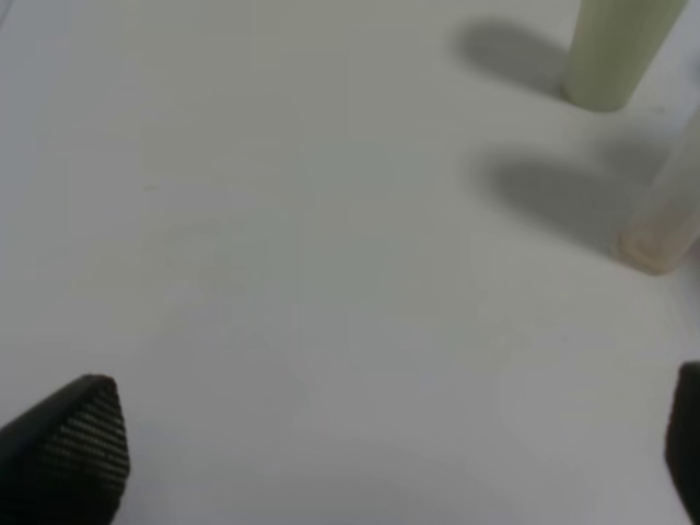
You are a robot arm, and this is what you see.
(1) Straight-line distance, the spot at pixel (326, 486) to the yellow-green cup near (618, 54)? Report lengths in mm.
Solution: 322
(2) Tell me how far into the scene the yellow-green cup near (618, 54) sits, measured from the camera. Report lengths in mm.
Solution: 427
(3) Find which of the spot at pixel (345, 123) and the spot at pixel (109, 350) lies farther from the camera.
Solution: spot at pixel (345, 123)
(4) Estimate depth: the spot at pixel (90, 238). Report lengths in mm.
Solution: 385
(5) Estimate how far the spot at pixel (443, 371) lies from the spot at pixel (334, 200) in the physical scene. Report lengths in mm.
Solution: 132
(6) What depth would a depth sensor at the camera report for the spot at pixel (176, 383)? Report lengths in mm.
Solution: 326
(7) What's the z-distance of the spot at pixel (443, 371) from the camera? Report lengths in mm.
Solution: 335
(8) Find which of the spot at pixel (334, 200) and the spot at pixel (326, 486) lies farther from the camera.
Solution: spot at pixel (334, 200)
